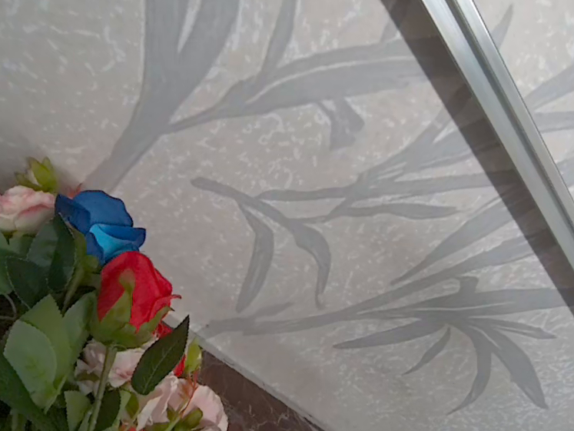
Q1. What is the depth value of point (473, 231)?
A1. 553 mm

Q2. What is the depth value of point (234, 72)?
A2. 442 mm

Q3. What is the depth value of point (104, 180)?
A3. 491 mm

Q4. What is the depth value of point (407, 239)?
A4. 555 mm

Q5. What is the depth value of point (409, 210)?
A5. 533 mm

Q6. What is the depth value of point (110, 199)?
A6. 378 mm

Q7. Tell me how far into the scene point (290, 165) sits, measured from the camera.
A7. 495 mm

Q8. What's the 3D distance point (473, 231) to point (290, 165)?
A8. 214 mm

